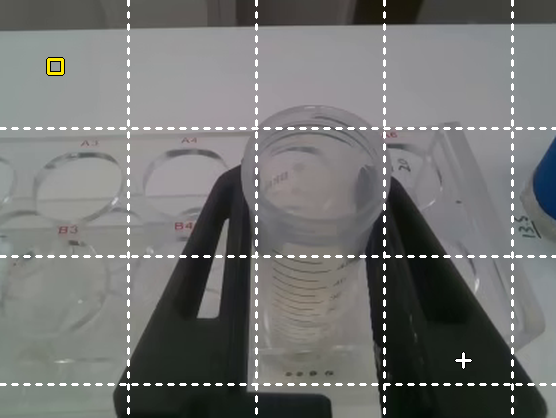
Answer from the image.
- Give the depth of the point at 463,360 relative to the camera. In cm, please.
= 7
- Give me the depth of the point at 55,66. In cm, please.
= 27
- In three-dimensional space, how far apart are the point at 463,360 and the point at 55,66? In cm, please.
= 28
